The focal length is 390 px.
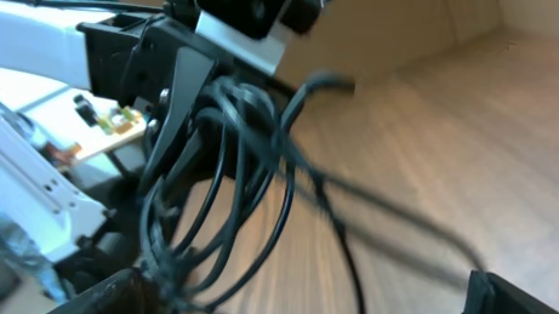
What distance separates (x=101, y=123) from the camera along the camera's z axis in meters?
2.329

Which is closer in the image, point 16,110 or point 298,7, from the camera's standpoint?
point 298,7

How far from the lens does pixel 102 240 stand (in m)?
0.455

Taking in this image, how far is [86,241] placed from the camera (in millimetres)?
439

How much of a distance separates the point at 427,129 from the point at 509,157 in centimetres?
16.2

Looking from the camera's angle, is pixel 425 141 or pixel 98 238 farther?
pixel 425 141

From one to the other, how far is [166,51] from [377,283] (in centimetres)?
33.1

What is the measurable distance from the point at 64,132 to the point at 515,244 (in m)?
2.571

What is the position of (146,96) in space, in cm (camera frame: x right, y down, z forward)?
(-7.9, -3.6, 24.0)

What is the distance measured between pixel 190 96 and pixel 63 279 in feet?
1.169

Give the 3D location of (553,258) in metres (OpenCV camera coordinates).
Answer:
(0.256, 0.095, 0.348)

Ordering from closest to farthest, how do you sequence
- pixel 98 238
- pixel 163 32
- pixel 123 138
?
pixel 163 32 < pixel 98 238 < pixel 123 138

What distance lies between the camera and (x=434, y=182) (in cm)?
51.8

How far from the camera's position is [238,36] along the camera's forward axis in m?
0.217

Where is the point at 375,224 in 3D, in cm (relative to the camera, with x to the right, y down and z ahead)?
(12.2, 8.6, 49.4)

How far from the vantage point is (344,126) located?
786 millimetres

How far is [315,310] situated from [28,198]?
32.2cm

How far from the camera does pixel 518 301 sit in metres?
0.073

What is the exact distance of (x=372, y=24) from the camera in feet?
2.858

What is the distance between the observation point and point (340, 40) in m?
0.888

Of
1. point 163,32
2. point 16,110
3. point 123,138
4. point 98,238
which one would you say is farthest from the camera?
point 16,110

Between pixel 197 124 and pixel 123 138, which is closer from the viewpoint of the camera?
pixel 197 124

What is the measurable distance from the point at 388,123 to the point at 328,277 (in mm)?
355
